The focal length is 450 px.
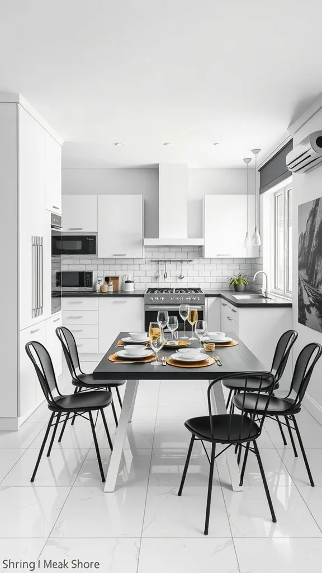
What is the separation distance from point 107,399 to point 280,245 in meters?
3.67

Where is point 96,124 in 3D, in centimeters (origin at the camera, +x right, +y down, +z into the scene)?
(-63, -159, 440)

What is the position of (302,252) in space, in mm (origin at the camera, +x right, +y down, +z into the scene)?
(1346, -327, 4250)

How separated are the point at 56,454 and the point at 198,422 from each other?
1192mm

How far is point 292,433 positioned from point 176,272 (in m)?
3.66

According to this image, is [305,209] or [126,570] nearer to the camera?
[126,570]

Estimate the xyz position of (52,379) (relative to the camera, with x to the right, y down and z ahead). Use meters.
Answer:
(-0.75, 0.64, 3.08)

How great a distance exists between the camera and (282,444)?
333 centimetres

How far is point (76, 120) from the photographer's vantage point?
427cm

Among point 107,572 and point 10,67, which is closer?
point 107,572

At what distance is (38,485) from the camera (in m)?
2.72

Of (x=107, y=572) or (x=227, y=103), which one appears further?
(x=227, y=103)

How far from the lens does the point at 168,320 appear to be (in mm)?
3072

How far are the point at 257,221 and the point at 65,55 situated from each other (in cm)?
388

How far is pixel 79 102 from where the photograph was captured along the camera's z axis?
381cm

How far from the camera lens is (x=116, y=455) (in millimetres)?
2701

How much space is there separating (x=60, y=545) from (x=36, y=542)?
0.40 ft

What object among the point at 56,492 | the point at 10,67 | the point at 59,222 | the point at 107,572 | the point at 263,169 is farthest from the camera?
the point at 263,169

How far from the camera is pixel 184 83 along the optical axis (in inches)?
135

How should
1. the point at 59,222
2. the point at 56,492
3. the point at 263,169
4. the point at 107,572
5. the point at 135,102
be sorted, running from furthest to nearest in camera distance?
the point at 263,169, the point at 59,222, the point at 135,102, the point at 56,492, the point at 107,572

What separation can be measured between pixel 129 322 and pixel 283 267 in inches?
84.2

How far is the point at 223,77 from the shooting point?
10.9 ft

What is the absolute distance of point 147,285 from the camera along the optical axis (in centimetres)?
675
